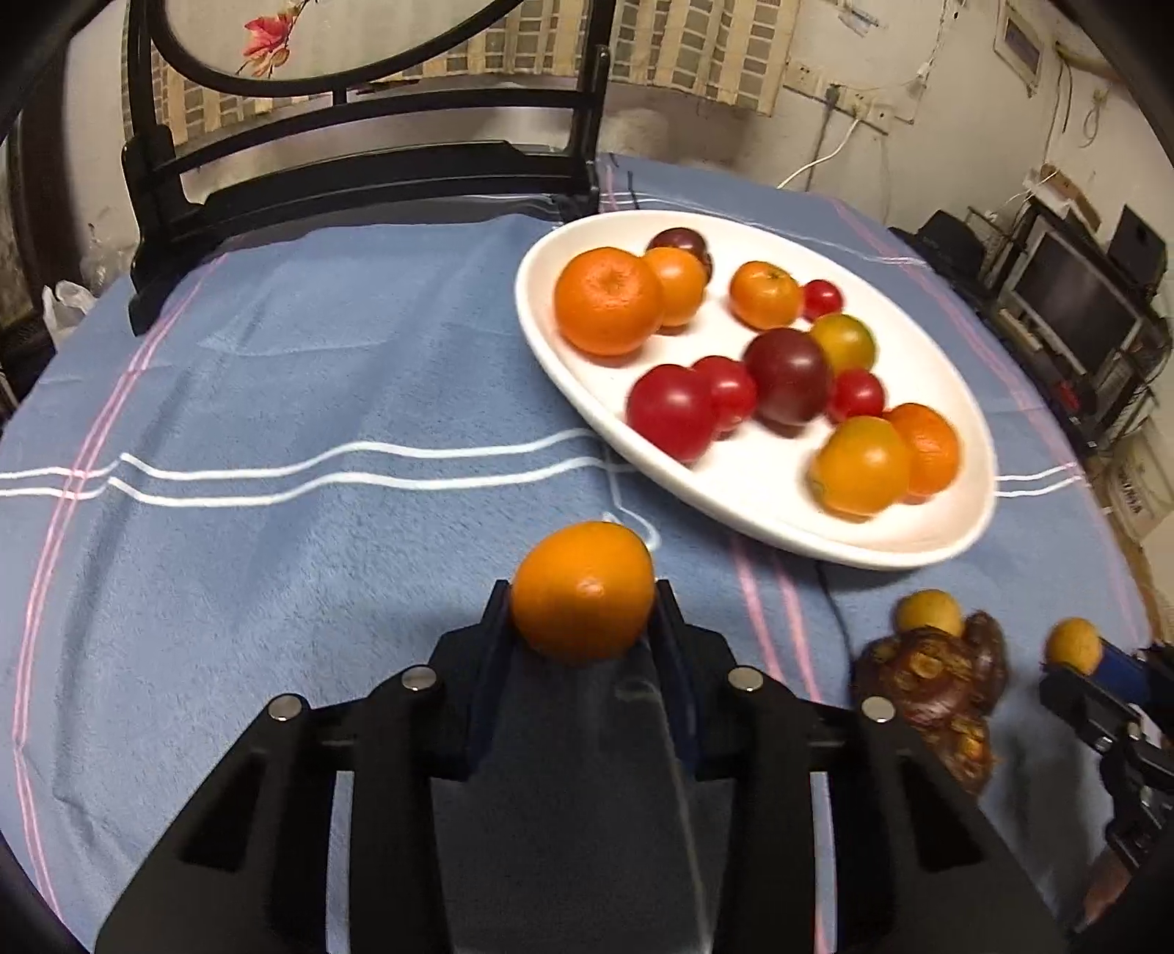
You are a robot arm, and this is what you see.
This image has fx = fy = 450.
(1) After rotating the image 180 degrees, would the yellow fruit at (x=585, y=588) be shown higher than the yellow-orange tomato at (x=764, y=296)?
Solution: Yes
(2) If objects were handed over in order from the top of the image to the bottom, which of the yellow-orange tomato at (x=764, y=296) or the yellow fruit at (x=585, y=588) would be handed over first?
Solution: The yellow-orange tomato
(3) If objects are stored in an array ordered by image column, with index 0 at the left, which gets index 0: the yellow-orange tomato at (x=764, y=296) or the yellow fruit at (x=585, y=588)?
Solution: The yellow fruit
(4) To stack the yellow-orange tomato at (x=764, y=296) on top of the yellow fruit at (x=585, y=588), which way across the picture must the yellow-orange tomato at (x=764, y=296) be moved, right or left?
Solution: Left
